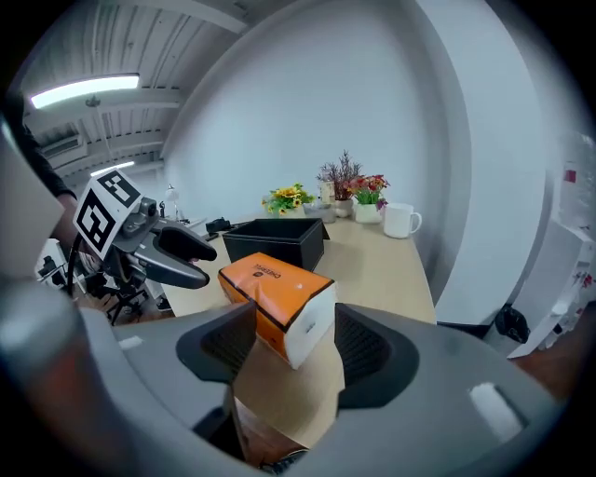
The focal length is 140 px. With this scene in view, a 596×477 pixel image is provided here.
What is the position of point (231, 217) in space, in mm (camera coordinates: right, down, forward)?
(-869, -239, 1752)

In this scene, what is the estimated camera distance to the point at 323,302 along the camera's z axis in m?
0.145

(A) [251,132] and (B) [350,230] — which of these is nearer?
(B) [350,230]

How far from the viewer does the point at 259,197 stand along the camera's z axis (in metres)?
1.369

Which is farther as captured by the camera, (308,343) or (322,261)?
(322,261)

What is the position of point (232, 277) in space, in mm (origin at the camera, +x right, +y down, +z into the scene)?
(-86, 56, 174)

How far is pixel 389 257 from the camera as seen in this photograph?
0.953ft

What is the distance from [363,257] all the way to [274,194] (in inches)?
17.45

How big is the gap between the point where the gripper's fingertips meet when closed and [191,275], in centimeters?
13.4

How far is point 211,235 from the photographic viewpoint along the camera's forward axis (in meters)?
0.644

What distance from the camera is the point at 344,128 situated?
0.751 m

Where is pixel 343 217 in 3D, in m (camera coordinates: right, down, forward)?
(0.214, -0.084, 0.631)

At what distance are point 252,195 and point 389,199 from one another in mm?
1234

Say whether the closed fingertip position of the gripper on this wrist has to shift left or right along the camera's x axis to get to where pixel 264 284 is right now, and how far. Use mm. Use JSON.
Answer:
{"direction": "left", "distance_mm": 30}

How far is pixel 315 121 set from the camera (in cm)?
82.3

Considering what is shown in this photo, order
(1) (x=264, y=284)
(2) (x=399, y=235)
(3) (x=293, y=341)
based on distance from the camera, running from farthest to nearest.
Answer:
(2) (x=399, y=235), (1) (x=264, y=284), (3) (x=293, y=341)

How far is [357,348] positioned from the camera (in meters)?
0.061

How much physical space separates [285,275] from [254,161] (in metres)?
1.368

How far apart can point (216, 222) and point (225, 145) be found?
1.234 meters

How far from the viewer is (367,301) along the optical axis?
19.4 centimetres

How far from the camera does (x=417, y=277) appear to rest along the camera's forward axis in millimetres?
212

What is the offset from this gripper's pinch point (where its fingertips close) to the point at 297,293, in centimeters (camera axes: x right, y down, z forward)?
(0.7, 0.4, 2.7)

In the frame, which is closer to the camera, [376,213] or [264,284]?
[264,284]

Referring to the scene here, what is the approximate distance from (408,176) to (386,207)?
537 millimetres

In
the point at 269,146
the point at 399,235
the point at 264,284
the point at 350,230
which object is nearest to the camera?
the point at 264,284

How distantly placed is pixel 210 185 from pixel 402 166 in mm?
2170

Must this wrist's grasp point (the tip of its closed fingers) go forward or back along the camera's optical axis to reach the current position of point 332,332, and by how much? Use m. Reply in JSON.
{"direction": "forward", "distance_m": 0.051}
